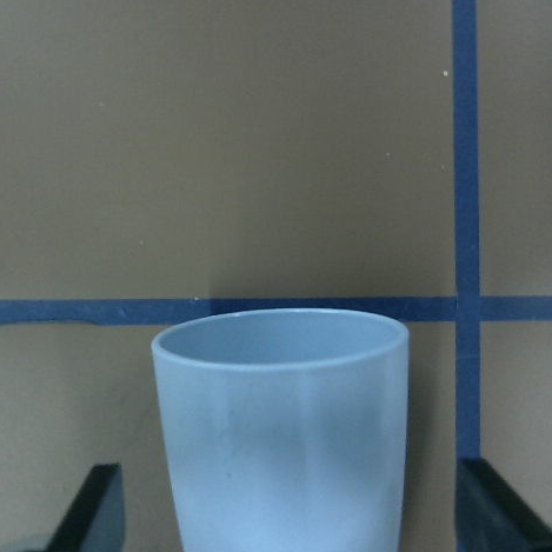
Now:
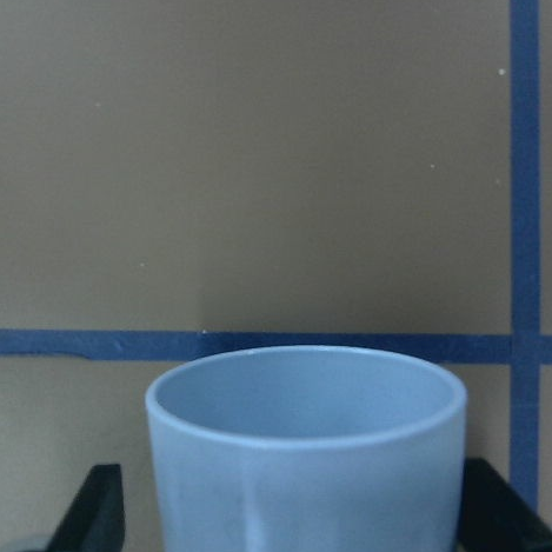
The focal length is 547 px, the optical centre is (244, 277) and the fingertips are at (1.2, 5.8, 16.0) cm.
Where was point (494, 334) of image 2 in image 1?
[442, 296]
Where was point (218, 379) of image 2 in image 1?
[208, 336]
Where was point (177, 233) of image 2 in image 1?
[171, 215]
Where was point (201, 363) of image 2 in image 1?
[194, 323]
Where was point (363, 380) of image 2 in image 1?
[331, 335]
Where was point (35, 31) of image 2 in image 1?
[41, 39]
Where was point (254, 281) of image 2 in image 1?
[238, 255]
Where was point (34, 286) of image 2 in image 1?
[47, 262]
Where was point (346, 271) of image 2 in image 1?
[316, 245]
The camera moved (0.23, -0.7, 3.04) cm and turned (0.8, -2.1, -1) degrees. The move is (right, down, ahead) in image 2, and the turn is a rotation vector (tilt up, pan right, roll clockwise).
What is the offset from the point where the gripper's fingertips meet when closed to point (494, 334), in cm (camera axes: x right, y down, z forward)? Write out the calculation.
Same point in image 1: (442, 296)
Lens distortion: small
Corrected for the turn = (442, 296) rotated by (-0.8, 2.1, 1) degrees = (465, 308)
Parallax in x = 465 - 494 = -29 px
Pixels from centre = 465 - 244 = 221 px
Depth = (focal length · move right - pixels from centre · move ahead) / parallax = (547 · 0.23 - 221 · 3.04) / (-29) = (125.81 - 671.84) / (-29) = -546.03 / (-29) = 18.8 cm
Right of the camera = (x - centre x) · depth / focal length = (494 - 244) · 18.8 / 547 = 8.6 cm
Down from the camera = (y - centre y) · depth / focal length = (334 - 277) · 18.8 / 547 = 2.0 cm
From the fingertips = (right, down, depth) - fingertips = (8.6, 2.0, 18.8) - (1.2, 5.8, 16.0) = (7.4, -3.8, 2.8) cm
Would the fingertips close on that exact spot? no
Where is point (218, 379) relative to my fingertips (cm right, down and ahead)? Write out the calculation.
Same point in image 1: (208, 336)
Lens distortion: small
Corrected for the turn = (208, 336) rotated by (-0.8, 2.1, 1) degrees = (227, 343)
Parallax in y = 343 - 379 = -36 px
Pixels from centre = 343 - 277 = 66 px
Depth = (focal length · move down - pixels from centre · move ahead) / parallax = (547 · (-0.7) - 66 · 3.04) / (-36) = (-382.9 - 200.64) / (-36) = -583.54 / (-36) = 16.2 cm
Right of the camera = (x - centre x) · depth / focal length = (218 - 244) · 16.2 / 547 = -0.8 cm
Down from the camera = (y - centre y) · depth / focal length = (379 - 277) · 16.2 / 547 = 3.0 cm
From the fingertips = (right, down, depth) - fingertips = (-0.8, 3.0, 16.2) - (1.2, 5.8, 16.0) = (-2.0, -2.8, 0.2) cm
Would the fingertips close on that exact spot? no
